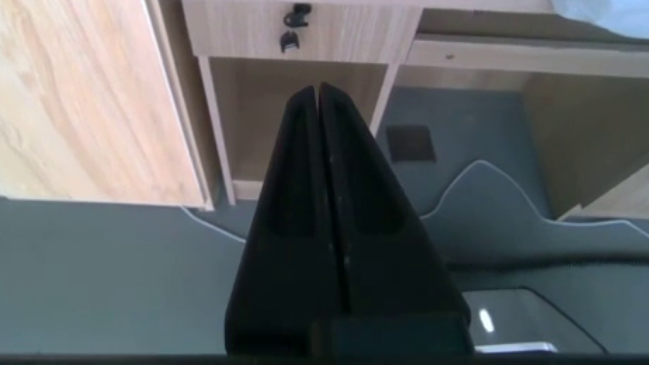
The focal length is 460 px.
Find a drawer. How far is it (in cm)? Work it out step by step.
Location: (360, 34)
Edge pixels: (189, 27), (414, 35)
Size in pixels = sqrt((414 - 189)**2 + (35 - 27)**2) = 225 px
Real size ~ 28.9 cm
Depth = focal length * real size / size in pixels = 460 * 28.9 / 225 = 59.1 cm
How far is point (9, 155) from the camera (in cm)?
87.6
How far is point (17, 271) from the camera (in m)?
1.050
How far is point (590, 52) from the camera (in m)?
0.592
